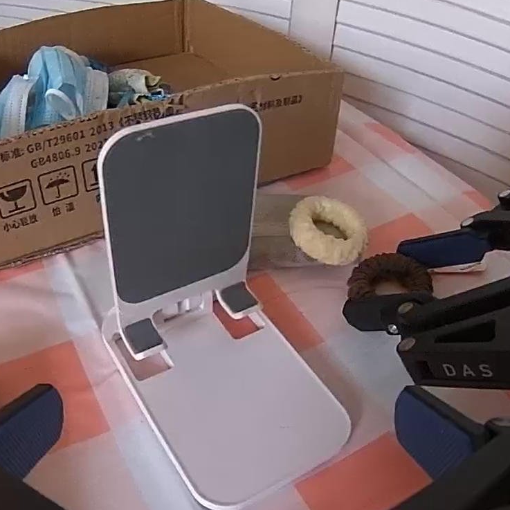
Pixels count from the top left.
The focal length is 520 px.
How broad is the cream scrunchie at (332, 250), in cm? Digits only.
4.3

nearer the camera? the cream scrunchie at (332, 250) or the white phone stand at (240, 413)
white phone stand

